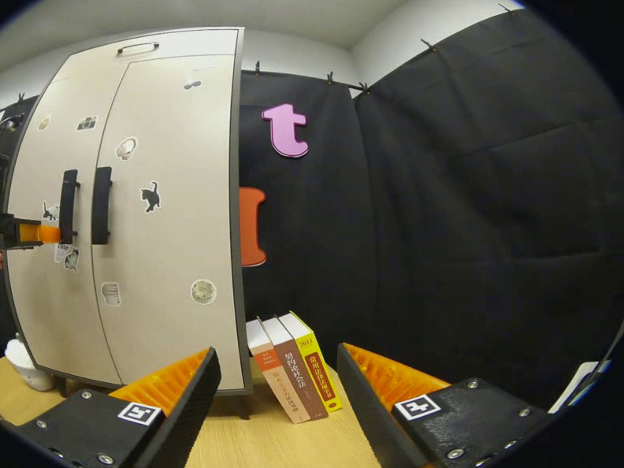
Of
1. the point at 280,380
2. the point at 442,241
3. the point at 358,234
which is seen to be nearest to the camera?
the point at 280,380

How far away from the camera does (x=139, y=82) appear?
334 millimetres

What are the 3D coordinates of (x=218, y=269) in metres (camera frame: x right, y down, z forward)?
(-0.150, 0.066, 0.383)

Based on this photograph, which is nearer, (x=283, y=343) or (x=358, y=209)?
(x=283, y=343)

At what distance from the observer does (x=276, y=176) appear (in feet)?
3.045

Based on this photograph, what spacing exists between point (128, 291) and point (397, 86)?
4.018 feet

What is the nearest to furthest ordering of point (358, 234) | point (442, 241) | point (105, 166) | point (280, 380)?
point (105, 166) → point (280, 380) → point (442, 241) → point (358, 234)

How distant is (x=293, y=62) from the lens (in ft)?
4.328

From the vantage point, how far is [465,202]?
0.693 m

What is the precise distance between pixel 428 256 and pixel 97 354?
0.975 meters

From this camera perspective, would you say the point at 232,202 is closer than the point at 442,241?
Yes

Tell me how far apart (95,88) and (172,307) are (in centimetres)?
55.5

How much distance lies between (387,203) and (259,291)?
64.2 centimetres

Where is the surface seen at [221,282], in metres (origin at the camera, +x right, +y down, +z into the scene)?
(-0.146, 0.091, 0.384)

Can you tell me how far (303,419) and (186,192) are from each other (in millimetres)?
576

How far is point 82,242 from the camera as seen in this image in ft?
0.968

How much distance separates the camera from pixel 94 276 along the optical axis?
30.3 cm

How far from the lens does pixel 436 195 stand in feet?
2.569

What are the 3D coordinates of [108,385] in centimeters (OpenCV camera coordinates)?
(-39.1, 36.1, 28.8)

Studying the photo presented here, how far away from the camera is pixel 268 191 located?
3.021 feet

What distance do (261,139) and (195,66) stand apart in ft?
1.716

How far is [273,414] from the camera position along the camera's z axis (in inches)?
17.08

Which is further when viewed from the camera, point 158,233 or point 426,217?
point 426,217
